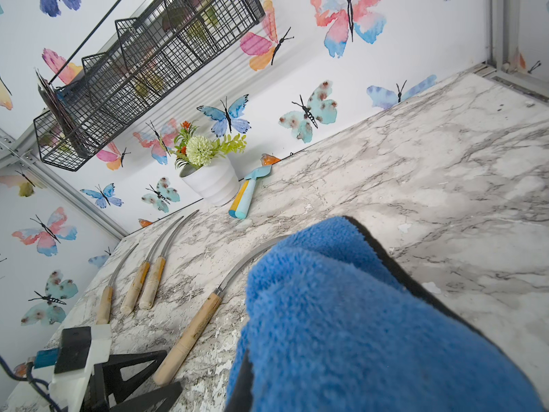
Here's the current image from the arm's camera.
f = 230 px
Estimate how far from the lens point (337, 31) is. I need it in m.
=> 0.471 meters
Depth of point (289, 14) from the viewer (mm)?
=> 461 millimeters
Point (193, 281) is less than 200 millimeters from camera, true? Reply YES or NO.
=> NO
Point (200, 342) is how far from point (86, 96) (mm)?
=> 585 millimeters
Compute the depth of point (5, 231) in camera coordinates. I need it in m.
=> 0.625 meters
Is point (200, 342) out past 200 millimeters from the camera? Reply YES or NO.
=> YES
